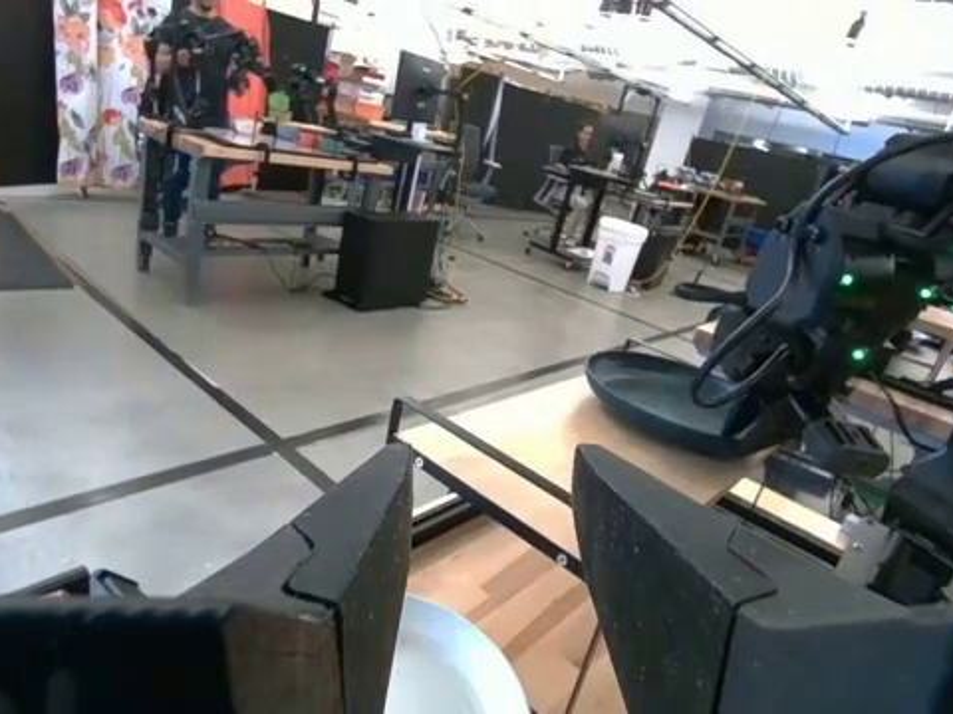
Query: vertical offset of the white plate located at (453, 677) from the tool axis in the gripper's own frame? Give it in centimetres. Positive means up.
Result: -32.2
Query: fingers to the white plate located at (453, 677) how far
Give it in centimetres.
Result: 41.7
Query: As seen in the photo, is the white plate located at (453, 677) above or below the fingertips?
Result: below
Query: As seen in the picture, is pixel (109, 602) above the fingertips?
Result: no
